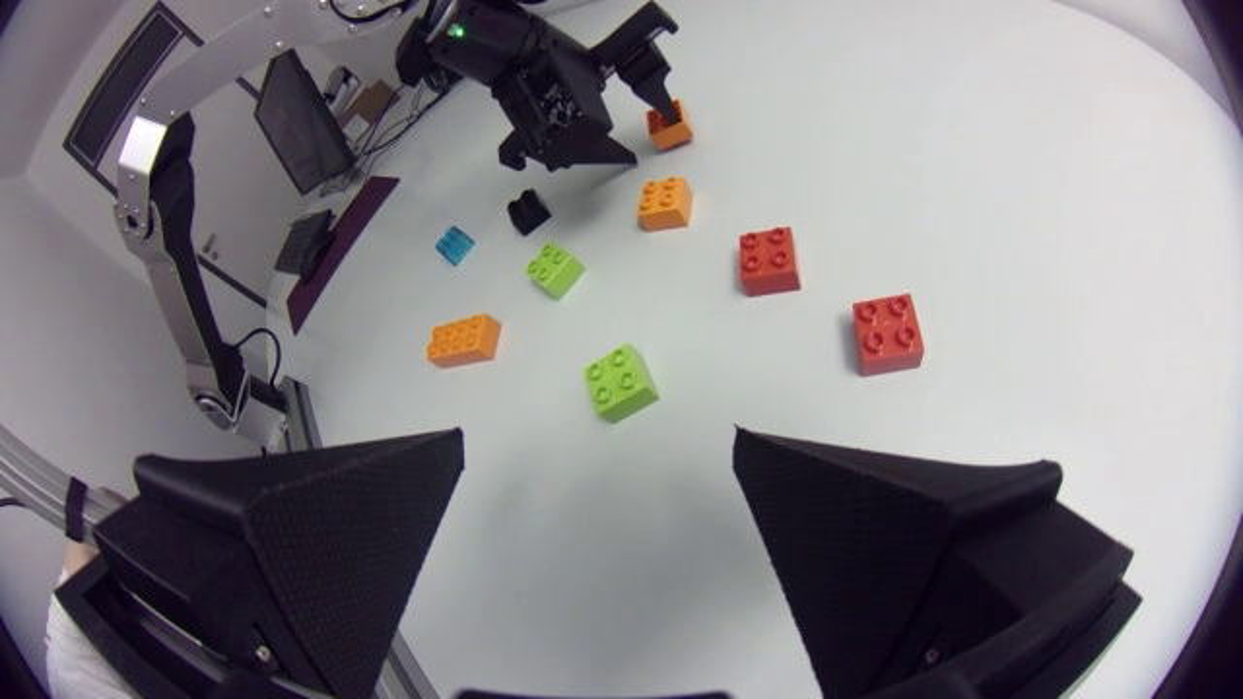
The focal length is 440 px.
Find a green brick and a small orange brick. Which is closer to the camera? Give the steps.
Green brick: pixel (624, 395), depth ≈ 23.3 cm
Small orange brick: pixel (463, 338), depth ≈ 33.2 cm
Comparison: 23.3 < 33.2
Closer to the camera: green brick
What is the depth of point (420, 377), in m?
0.37
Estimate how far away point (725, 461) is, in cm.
20.6
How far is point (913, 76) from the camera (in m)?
0.25
